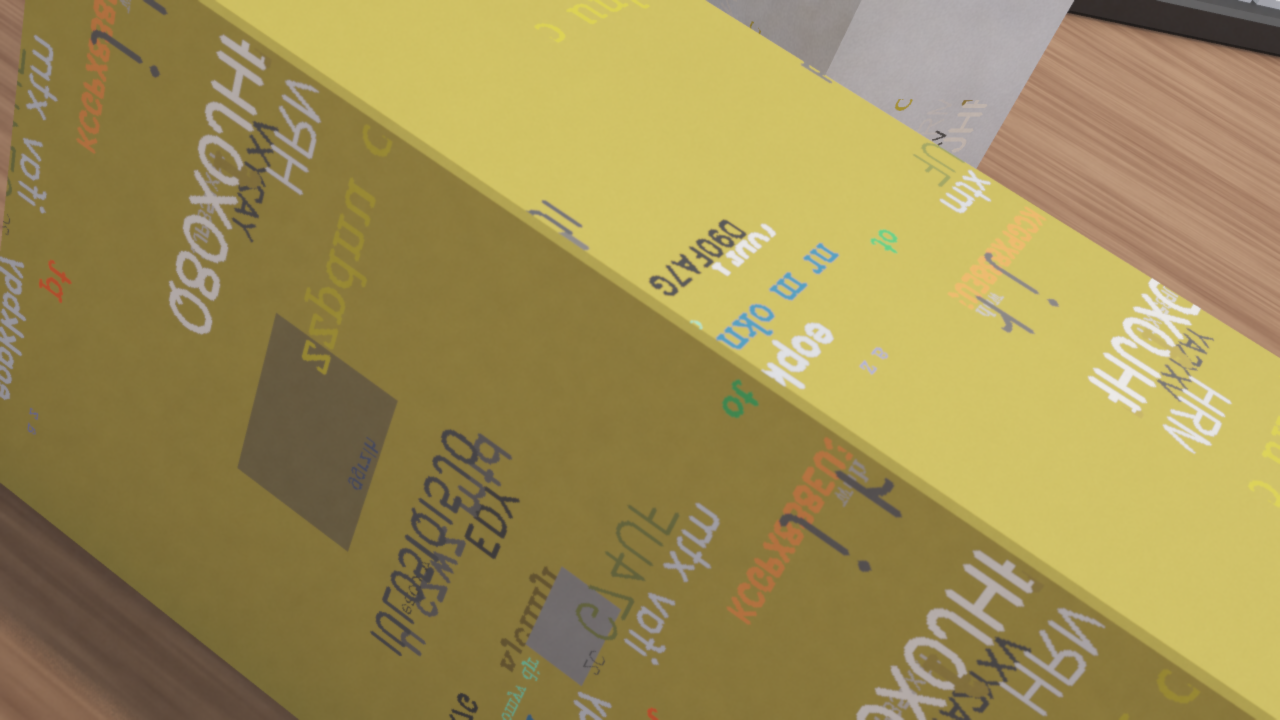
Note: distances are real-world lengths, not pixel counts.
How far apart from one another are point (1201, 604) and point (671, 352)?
61 mm

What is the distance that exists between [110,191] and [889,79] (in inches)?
9.01

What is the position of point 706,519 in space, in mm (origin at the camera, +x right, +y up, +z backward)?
(7, -18, -180)

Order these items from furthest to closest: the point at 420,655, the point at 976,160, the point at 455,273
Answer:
1. the point at 976,160
2. the point at 420,655
3. the point at 455,273

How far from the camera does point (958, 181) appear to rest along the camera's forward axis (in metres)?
0.211

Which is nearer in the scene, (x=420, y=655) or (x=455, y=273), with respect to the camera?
(x=455, y=273)

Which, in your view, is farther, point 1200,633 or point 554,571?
point 554,571

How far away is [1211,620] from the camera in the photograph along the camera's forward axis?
0.162 m

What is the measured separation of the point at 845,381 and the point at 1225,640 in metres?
0.046

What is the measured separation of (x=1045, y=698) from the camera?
167mm

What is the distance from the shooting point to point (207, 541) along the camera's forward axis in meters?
0.231

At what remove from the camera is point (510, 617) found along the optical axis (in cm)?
20.4

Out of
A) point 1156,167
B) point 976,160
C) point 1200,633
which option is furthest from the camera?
point 1156,167

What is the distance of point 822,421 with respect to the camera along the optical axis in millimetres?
166

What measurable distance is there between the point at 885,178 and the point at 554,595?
0.222 feet

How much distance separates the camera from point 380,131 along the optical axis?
7.05 inches

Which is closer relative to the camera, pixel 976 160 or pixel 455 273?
pixel 455 273

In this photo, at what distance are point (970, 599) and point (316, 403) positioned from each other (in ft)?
0.287

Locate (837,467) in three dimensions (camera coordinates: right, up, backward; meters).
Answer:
(0.021, -0.011, -0.167)

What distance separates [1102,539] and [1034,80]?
34.6 cm

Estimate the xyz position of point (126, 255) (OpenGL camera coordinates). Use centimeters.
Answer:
(-6.8, 1.4, -21.1)

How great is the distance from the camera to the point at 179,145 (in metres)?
0.197

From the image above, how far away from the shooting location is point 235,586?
23.2 cm
